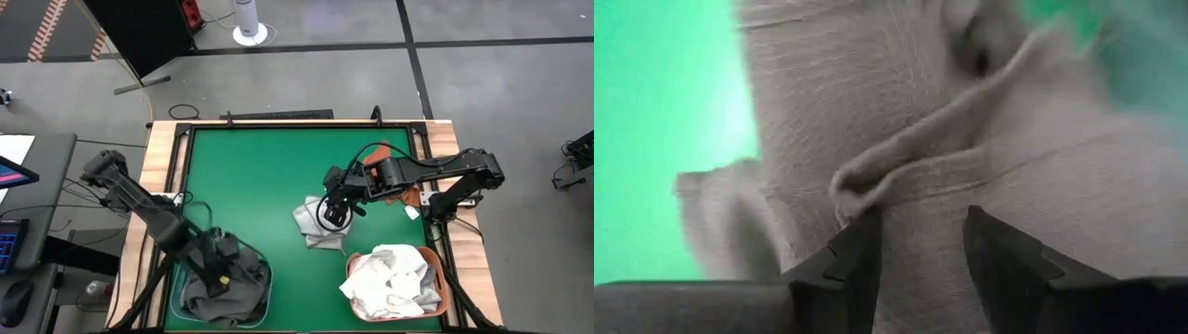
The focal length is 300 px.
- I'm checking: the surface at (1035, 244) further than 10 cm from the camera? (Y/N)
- N
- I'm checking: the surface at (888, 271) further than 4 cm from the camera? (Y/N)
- Y
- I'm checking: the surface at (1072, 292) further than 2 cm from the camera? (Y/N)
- Y
